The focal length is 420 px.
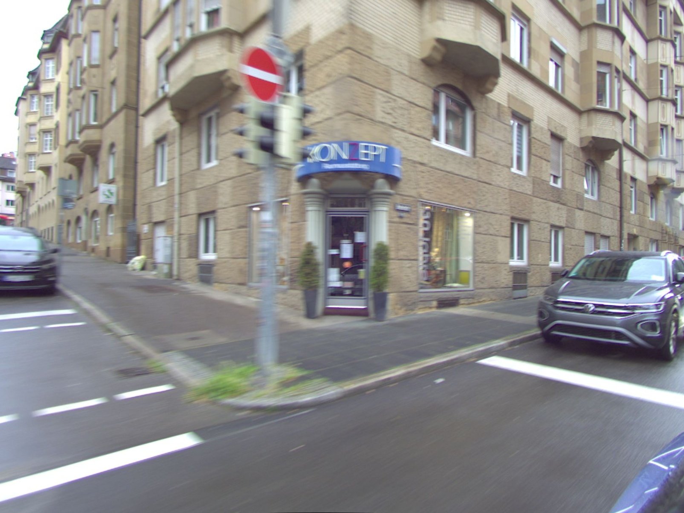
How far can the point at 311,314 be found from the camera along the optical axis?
335 inches

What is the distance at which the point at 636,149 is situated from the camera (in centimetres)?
2224

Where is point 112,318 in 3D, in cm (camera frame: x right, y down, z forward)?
(-420, 110, 757)

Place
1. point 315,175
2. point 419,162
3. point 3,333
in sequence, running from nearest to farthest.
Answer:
point 3,333 < point 315,175 < point 419,162

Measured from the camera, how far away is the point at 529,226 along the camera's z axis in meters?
14.0

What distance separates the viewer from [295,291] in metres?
9.50

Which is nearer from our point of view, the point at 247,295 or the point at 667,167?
the point at 247,295

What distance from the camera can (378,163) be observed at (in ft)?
27.1

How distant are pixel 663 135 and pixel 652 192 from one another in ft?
9.76

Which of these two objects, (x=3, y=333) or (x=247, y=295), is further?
(x=247, y=295)

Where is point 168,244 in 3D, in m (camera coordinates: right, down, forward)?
(-6.13, -0.40, 14.68)

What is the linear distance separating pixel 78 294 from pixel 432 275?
883 centimetres

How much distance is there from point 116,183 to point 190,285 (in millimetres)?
10784

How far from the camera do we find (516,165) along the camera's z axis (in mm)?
13593

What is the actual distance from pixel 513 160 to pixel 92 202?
22.4m

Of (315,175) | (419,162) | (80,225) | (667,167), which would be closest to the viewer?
(315,175)

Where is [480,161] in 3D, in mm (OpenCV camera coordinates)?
(3735, -2470, 11677)

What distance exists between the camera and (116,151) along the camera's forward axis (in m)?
20.5

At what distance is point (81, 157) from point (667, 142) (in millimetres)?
34335

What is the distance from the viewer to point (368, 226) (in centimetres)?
929

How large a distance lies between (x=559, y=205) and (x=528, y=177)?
8.41 ft

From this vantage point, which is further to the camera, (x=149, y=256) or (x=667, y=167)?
(x=667, y=167)

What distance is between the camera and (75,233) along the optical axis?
2784 centimetres
